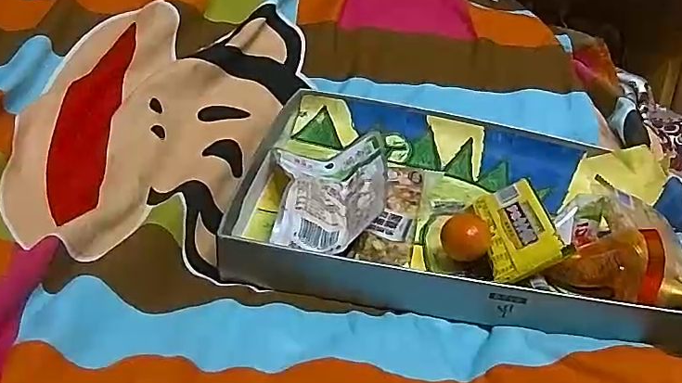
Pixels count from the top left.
Prompt: Which side edge, right or left, would the orange ball leave the frame through if it took the shortest horizontal path out?
a: left
b: right
Response: b

Prompt: With pixel columns counted from the left edge, is the centre column minus the orange ball's column positive or negative?
a: positive
b: negative
Response: b

Prompt: With col = 1 - int(2 * x / width), which index would the yellow packet located at (523, 240) get, column 0 or column 1?
a: column 0
b: column 1
Response: a

